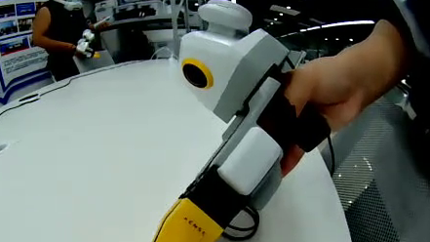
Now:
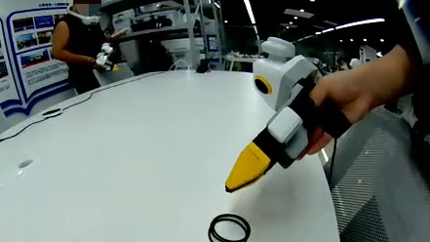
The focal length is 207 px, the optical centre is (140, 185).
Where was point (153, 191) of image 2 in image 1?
[142, 174]
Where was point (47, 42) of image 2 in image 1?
[27, 29]
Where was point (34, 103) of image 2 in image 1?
[12, 92]
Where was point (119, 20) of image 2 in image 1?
[101, 9]
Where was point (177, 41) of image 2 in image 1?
[160, 32]
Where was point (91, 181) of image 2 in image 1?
[70, 165]
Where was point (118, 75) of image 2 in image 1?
[98, 62]
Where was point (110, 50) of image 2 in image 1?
[91, 36]
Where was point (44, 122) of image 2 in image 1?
[20, 108]
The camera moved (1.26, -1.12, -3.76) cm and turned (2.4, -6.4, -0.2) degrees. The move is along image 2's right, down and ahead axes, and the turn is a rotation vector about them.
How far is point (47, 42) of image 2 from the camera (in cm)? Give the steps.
Same point in image 1: (27, 29)
Lens distortion: too large to triangulate
Depth: about 182.9 cm
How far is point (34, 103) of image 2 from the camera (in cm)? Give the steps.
Same point in image 1: (12, 92)
Lens distortion: too large to triangulate
Depth: about 203.0 cm
